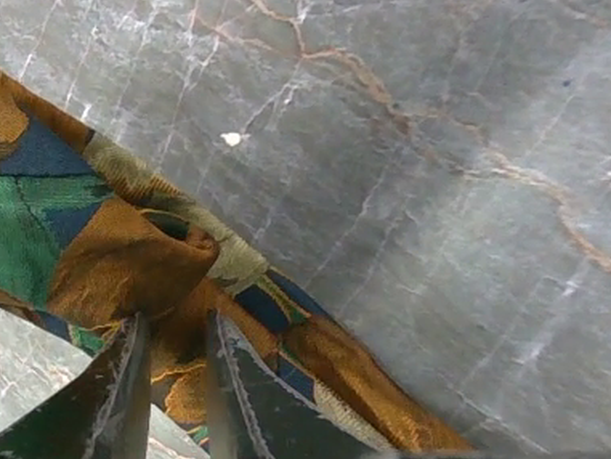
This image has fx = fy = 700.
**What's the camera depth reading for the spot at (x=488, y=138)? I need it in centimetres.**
15.2

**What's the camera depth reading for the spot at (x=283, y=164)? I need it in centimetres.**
16.5

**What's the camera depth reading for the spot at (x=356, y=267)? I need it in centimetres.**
15.9

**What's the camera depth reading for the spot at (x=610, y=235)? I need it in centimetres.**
14.4

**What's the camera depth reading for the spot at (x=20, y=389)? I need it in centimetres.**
18.7

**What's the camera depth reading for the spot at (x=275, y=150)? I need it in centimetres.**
16.6

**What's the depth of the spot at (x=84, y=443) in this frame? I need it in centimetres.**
7.7

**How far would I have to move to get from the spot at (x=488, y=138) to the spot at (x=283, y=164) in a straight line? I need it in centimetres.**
4.5

